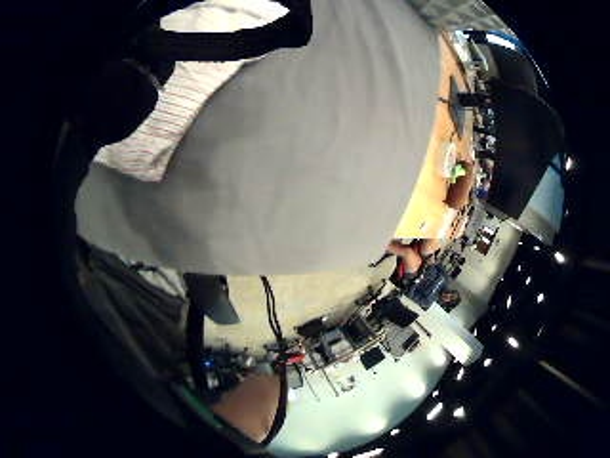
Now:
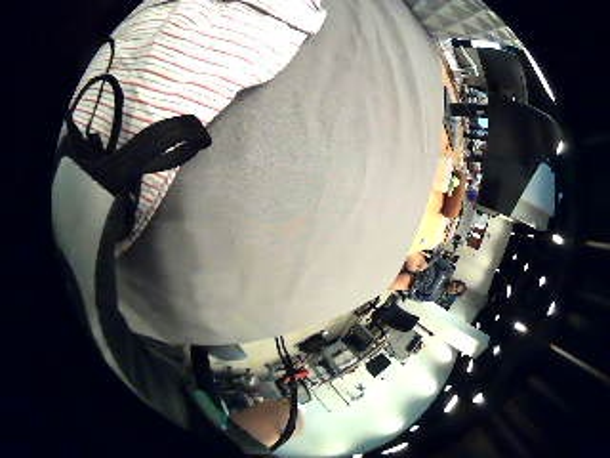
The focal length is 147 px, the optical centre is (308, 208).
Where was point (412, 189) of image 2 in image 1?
[396, 155]
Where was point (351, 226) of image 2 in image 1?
[326, 170]
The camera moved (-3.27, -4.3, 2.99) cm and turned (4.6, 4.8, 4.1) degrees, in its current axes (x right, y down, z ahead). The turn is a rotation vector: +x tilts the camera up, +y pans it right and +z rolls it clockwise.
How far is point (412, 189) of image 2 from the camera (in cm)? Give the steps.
In image 1: (396, 155)
Lens distortion: too large to triangulate
Estimated depth ≈ 16.4 cm
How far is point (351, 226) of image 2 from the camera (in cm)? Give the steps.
In image 1: (326, 170)
Lens distortion: small
Without the rotation = (326, 170) rotated by (-4.6, -4.8, -4.1) degrees = (311, 182)
Parallax in y = 182 − 226 = -44 px
Pixels from centre = 182 − 208 = -26 px
Depth = (focal length × move down − pixels from centre × move ahead) ÷ parallax = (147 × (-4.3) − (-26) × 2.99) ÷ (-44) = (-632.1 − (-77.74)) ÷ (-44) = -554.36 ÷ (-44) = 12.6 cm
